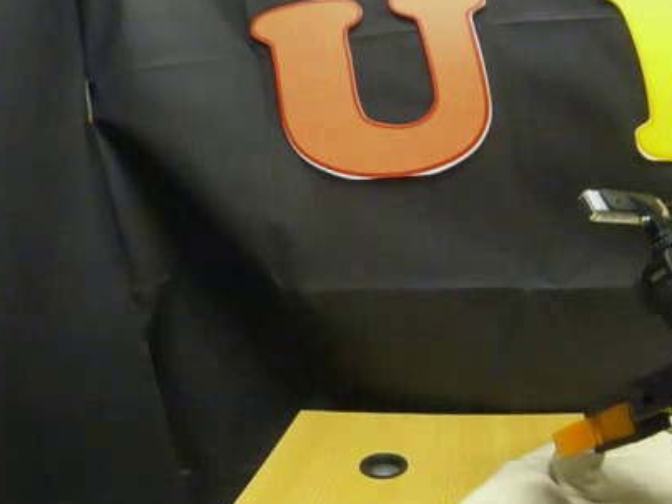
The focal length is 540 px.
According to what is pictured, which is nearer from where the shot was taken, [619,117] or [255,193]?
[619,117]

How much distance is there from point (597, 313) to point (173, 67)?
643 mm

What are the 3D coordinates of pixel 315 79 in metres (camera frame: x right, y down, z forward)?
(-0.016, -0.250, 0.648)

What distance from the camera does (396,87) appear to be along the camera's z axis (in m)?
0.63

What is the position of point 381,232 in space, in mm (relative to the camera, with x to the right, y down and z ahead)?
(56, -28, 648)

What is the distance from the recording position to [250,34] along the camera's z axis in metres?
0.66

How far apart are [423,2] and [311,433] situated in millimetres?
611

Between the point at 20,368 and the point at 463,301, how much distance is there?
548 mm

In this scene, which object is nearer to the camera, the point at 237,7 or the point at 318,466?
the point at 318,466

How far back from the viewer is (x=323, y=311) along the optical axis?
676 mm

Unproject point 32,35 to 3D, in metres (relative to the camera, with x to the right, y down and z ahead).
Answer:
(-0.391, -0.367, 0.603)

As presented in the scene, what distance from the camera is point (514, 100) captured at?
59.2 cm

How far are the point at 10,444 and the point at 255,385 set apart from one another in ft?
1.15

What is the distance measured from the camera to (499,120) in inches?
23.63

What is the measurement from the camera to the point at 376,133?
64.0 cm

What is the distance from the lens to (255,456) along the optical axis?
0.73 m

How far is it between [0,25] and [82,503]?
2.501 feet

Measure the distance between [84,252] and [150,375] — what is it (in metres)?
0.21

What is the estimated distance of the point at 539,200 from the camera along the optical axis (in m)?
0.60

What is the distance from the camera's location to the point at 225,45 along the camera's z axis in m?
0.66

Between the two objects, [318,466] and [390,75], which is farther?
[390,75]
